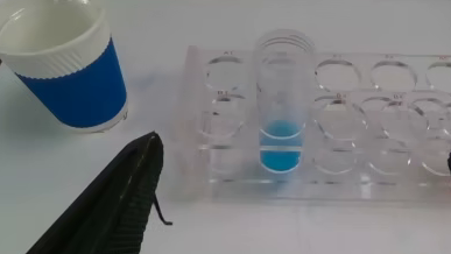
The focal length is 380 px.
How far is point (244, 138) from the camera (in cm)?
22.9
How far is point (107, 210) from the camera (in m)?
0.085
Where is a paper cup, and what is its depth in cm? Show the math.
Location: (42, 27)
Opposite edges: (29, 88), (104, 13)
Span in pixels = √((104 − 29)² + (88 − 13)²) = 106 px
Physical span ≈ 7.1 cm
Distance = focal length × physical span / span in pixels = 380 × 7.1 / 106 = 25.5 cm
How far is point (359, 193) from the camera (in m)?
0.272
